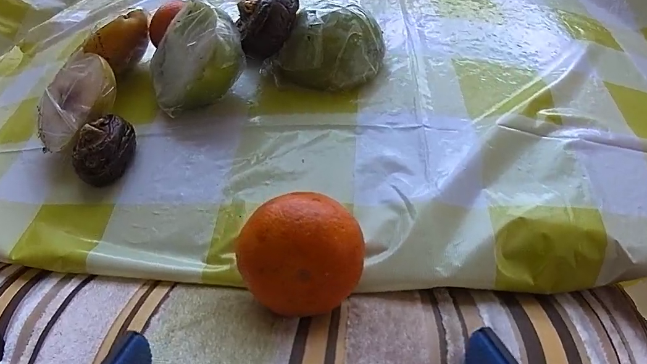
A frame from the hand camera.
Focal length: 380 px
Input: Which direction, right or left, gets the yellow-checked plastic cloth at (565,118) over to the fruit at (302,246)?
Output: left
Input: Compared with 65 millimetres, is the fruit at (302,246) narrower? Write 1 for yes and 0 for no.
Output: 1
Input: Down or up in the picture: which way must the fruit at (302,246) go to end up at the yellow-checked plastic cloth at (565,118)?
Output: up
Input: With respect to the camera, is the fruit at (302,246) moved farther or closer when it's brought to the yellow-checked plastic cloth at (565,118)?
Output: farther
